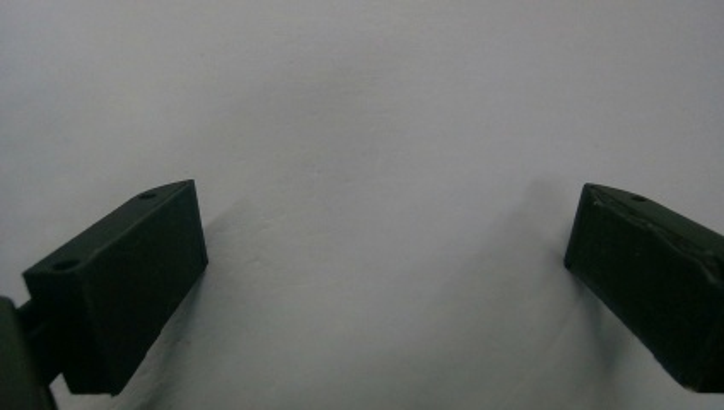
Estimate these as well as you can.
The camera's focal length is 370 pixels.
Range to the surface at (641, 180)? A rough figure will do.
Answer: It's roughly 11 cm from the lens.
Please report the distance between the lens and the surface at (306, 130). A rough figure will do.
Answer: It's about 11 cm away.
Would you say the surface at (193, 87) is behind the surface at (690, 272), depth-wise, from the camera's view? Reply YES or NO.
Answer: YES
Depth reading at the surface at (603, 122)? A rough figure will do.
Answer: The surface at (603, 122) sits about 12 cm away.
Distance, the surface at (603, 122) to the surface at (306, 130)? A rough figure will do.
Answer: Just about 9 cm.
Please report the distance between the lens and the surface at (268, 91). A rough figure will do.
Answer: 12 cm, roughly.
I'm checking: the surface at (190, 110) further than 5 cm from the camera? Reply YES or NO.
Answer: YES
